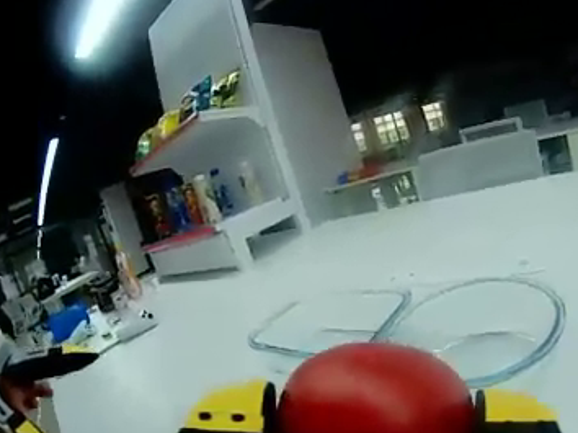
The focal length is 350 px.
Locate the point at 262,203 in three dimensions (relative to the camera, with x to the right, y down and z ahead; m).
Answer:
(-0.110, -0.052, 1.390)

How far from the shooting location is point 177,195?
1.327 m

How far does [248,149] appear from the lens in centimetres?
139.0

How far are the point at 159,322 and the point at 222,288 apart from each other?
21.9 cm

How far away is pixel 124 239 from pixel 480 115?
20.842 feet

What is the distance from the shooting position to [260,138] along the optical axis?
1.347 metres

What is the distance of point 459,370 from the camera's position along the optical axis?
11.32 inches

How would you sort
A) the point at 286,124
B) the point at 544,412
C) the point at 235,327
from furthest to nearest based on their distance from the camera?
the point at 286,124, the point at 235,327, the point at 544,412

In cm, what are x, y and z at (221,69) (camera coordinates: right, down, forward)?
(-32.1, -62.7, 138.9)

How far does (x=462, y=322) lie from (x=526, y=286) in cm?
8.0

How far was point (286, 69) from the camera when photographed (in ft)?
10.782

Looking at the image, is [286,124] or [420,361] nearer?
[420,361]

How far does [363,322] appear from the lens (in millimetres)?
421

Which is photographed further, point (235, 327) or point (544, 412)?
point (235, 327)

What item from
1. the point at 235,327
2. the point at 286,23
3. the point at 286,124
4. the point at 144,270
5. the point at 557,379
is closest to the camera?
the point at 557,379

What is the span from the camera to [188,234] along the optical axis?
1232 millimetres

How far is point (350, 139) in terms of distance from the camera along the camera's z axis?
150.46 inches

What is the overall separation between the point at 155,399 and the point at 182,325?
31.9 cm

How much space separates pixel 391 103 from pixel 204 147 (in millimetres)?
2952

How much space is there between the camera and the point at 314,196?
126.78 inches

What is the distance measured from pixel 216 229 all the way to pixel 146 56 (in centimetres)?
334.9

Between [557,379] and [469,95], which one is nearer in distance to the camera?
[557,379]

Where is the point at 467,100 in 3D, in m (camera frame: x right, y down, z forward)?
(1.902, -1.305, 3.252)
